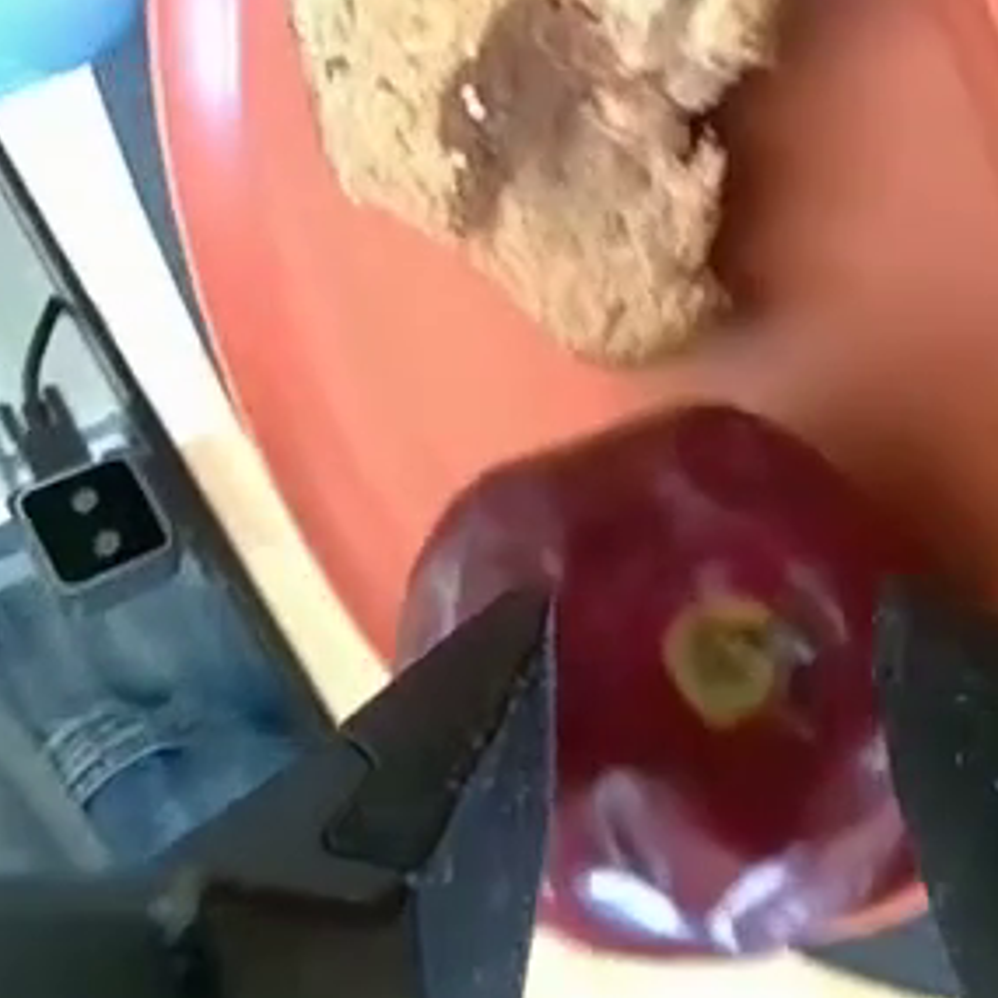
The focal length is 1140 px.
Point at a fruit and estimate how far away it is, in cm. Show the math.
Location: (705, 576)
Endpoints: (627, 420), (679, 957)
Apparent size = √((679 − 627)² + (957 − 420)²) = 540 px
Actual size ≈ 5.8 cm
Distance = focal length × actual size ÷ apparent size = 1140 × 5.8 ÷ 540 = 12.2 cm
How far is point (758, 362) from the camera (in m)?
0.16
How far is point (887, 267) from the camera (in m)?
0.14
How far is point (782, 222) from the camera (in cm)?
14.4
